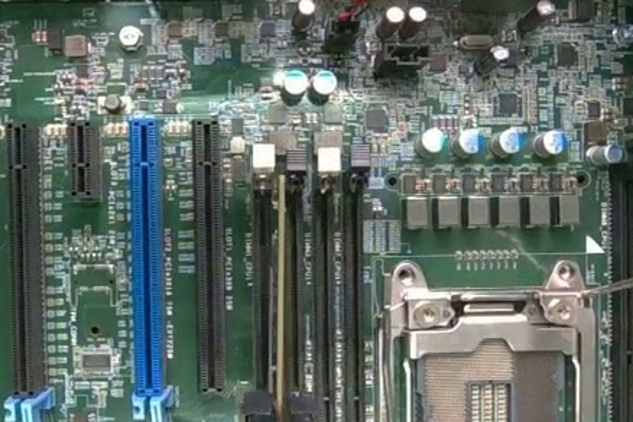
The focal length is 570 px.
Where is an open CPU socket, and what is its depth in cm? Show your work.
Pixel: (486, 389)
Endpoints: (389, 385), (596, 385)
Size in pixels = 596 − 389 = 207 px
Real size ≈ 7.3 cm
Distance = focal length × real size ÷ size in pixels = 570 × 7.3 ÷ 207 = 20.1 cm
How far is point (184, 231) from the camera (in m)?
0.195
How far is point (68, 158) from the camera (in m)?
0.192
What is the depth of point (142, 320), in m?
0.185
